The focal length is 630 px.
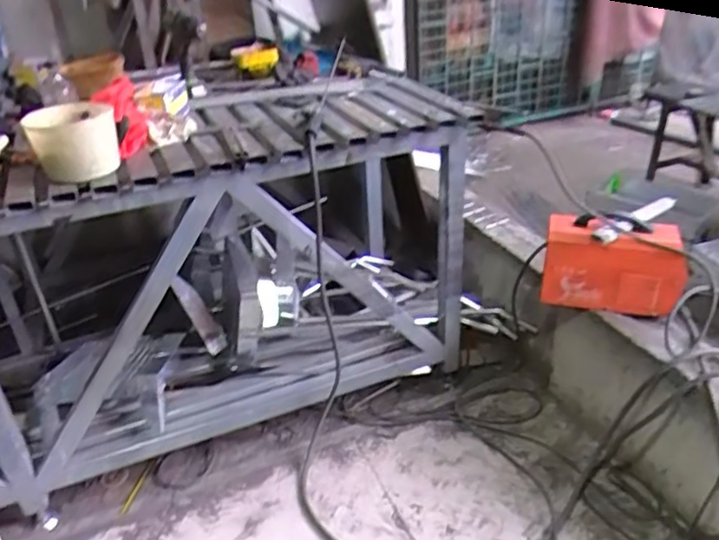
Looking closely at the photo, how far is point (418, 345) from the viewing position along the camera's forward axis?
174.2cm

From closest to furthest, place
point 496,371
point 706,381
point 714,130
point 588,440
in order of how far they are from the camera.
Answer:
1. point 706,381
2. point 588,440
3. point 496,371
4. point 714,130

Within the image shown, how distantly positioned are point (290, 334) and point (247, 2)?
1043mm

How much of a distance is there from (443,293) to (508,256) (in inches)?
10.01

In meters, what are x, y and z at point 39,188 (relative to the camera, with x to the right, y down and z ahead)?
(-0.612, -0.155, 1.200)

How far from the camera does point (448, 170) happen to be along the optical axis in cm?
150.6

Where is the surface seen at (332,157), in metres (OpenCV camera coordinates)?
(-0.060, -0.251, 1.397)

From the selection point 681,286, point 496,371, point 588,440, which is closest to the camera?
point 681,286

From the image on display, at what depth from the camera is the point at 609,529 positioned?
1.45 m

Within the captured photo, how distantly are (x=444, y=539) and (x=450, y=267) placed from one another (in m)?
0.67

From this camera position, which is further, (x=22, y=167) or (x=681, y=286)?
(x=681, y=286)

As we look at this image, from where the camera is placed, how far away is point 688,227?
1943 mm

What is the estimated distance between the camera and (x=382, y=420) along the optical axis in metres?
1.80

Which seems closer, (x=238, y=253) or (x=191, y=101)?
(x=191, y=101)

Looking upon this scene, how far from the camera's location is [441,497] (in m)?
1.54

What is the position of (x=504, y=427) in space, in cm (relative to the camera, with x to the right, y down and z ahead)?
(40.4, 44.0, 174.2)

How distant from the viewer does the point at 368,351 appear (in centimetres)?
179.0

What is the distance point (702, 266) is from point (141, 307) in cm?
140.8

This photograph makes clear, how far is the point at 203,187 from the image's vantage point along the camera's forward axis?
4.421ft

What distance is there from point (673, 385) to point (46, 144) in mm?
1390

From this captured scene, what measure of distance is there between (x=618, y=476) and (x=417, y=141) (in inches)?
38.06

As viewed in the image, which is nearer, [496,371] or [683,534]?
[683,534]

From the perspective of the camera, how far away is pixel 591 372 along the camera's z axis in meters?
1.66
